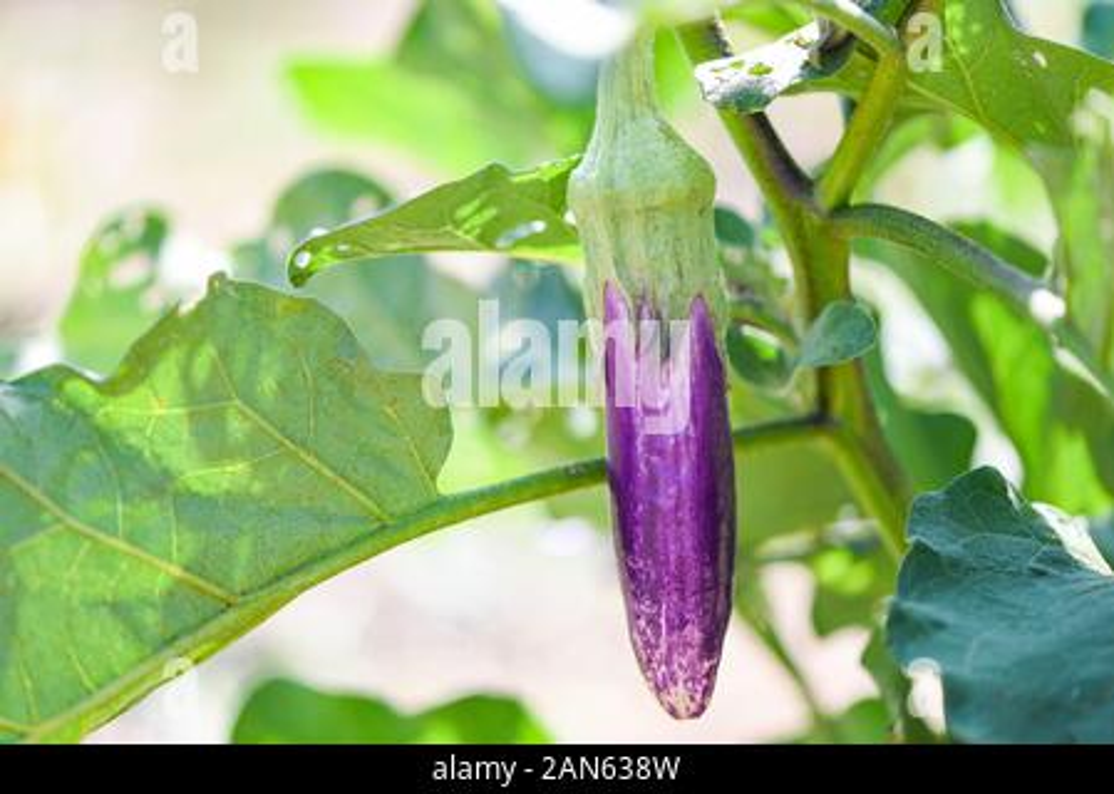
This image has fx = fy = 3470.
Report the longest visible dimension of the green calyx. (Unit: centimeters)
6.2
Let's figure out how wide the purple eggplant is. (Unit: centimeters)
2.7
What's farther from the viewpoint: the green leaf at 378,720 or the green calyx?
green leaf
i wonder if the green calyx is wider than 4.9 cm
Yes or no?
No
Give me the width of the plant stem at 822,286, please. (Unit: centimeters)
1.3
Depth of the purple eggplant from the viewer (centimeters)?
79.5
